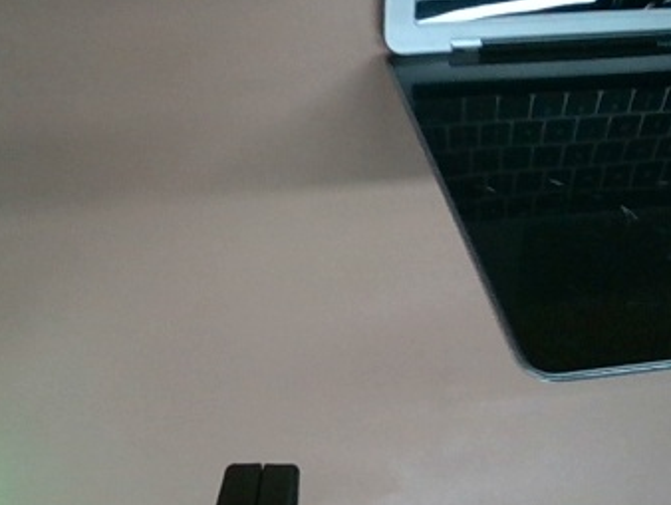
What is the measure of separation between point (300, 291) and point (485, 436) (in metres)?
0.200

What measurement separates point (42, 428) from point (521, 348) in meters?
0.370

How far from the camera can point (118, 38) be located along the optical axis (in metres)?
0.351

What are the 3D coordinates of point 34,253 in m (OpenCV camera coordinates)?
(-0.164, 0.000, 0.413)

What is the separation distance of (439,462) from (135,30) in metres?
0.382

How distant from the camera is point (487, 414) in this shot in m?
0.552

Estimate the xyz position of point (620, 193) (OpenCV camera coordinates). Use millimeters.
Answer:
(106, -22, 290)

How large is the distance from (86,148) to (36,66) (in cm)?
4.7

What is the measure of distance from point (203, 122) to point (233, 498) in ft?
0.875

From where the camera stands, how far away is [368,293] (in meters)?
0.467

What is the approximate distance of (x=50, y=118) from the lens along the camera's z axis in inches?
14.51

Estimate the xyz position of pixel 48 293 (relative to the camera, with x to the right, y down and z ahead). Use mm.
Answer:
(-162, 23, 430)

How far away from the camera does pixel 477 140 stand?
316 mm

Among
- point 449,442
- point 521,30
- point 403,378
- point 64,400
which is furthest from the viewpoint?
point 449,442

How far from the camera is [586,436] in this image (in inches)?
23.03

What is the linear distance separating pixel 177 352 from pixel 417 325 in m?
0.150

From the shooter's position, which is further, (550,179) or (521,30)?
(521,30)

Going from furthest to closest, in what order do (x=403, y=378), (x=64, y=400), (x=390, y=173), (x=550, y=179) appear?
1. (x=403, y=378)
2. (x=64, y=400)
3. (x=390, y=173)
4. (x=550, y=179)

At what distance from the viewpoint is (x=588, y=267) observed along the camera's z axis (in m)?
0.257

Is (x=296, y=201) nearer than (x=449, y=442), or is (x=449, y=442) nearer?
(x=296, y=201)

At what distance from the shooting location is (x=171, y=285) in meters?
0.441

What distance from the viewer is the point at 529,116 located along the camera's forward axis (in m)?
0.331

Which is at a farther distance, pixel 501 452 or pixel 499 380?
pixel 501 452
